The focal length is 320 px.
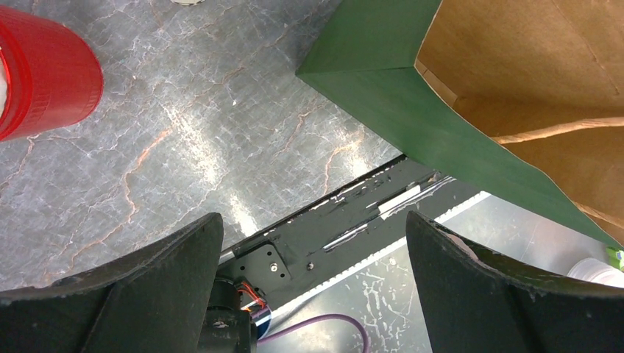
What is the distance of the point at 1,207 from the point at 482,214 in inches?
24.96

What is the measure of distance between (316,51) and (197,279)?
0.281 metres

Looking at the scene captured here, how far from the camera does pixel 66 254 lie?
0.371 metres

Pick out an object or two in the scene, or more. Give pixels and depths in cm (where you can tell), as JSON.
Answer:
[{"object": "bag", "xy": [383, 88]}, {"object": "red cup", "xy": [40, 73], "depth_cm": 22.2}]

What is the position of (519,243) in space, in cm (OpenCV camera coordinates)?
(35.6, 11.5, 55.4)

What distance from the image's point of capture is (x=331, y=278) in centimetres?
47.0

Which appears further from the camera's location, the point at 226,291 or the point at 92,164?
the point at 226,291

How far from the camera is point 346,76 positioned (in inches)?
8.68

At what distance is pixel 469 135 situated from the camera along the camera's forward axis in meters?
0.168

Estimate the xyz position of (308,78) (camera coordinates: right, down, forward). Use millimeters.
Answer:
(-9, -106, 340)

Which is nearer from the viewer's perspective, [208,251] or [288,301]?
[208,251]

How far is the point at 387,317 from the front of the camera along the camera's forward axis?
0.520 m

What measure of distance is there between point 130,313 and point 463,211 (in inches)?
20.06

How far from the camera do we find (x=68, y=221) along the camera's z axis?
36.2 centimetres

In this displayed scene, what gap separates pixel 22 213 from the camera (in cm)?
34.7

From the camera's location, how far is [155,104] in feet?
1.153

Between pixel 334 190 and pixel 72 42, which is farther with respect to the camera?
pixel 334 190

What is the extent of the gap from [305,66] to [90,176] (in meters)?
0.270
